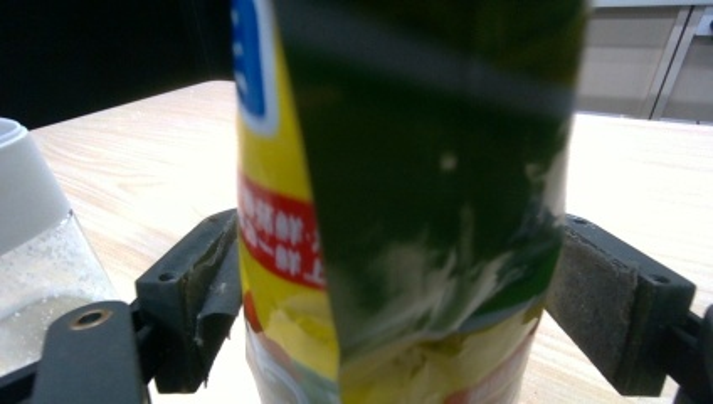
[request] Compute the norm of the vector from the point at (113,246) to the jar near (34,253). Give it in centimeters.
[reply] I'd say 13.8 centimeters.
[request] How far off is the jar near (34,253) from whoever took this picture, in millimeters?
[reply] Around 137 millimeters.
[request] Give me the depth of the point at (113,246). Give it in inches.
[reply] 10.4 inches.
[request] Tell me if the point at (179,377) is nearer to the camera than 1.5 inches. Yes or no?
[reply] no
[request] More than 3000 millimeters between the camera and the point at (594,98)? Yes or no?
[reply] no
